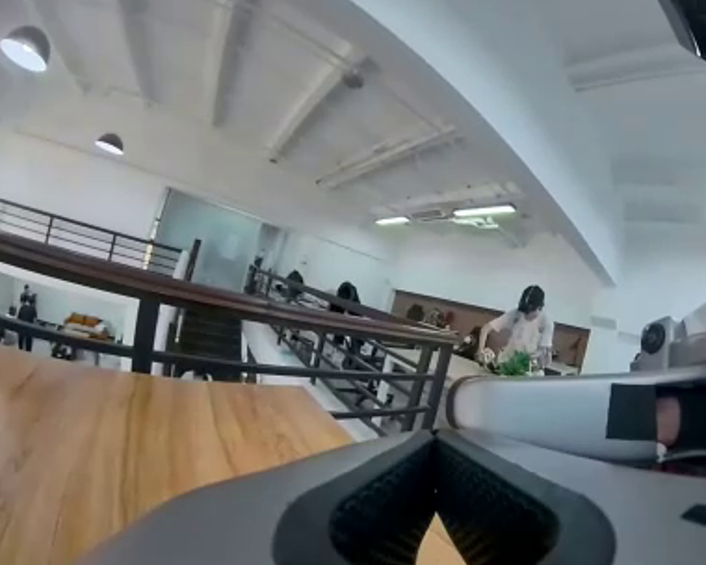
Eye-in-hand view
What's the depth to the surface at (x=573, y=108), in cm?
About 166.0 cm from the camera.
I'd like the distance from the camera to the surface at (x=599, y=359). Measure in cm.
Its depth is about 274.6 cm.
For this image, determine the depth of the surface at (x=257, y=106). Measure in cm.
Maybe 409.1 cm.
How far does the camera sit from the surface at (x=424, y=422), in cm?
I'd say 131.7 cm.
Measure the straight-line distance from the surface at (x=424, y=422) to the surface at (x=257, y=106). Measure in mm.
Looks like 4817 mm.
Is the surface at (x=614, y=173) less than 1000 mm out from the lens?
no
